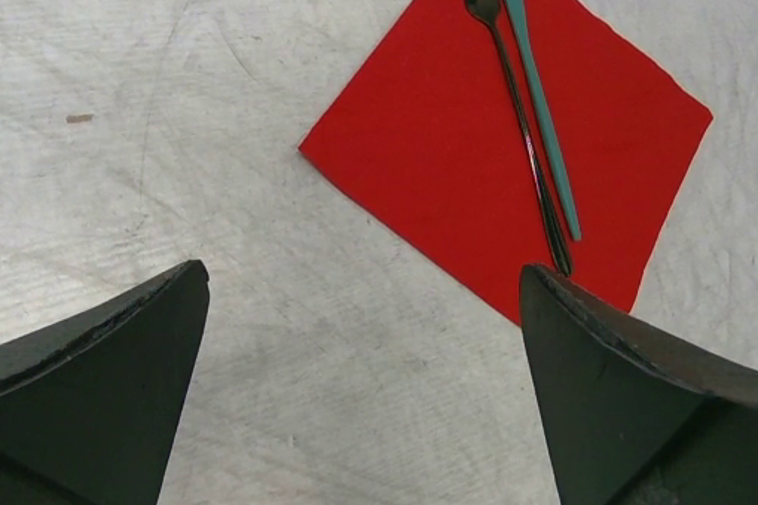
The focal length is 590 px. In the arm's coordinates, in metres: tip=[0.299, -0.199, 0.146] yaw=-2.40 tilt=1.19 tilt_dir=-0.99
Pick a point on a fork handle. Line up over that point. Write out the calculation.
Fork handle: pixel (547, 211)
Where the gripper would land: (275, 316)
Error right in the picture ≈ 0.147 m
Error up in the picture ≈ 0.062 m
Picture right, in the arm's axes = (cos(yaw), sin(yaw)) = (cos(-2.40), sin(-2.40)) = (-0.737, -0.675)
Picture up, in the arm's axes = (-sin(yaw), cos(yaw)) = (0.675, -0.737)
Move = error right · picture right + error up · picture up = 0.147 · (-0.737, -0.675) + 0.062 · (0.675, -0.737) = (-0.066, -0.145) m
Target = tip + move = (0.299, -0.199) + (-0.066, -0.145) = (0.233, -0.344) m
Distance to move = √((-0.066)² + (-0.145)²) = 0.159 m
Already lined up (within 0.02 m)? 0.159 ≥ 0.02, so no
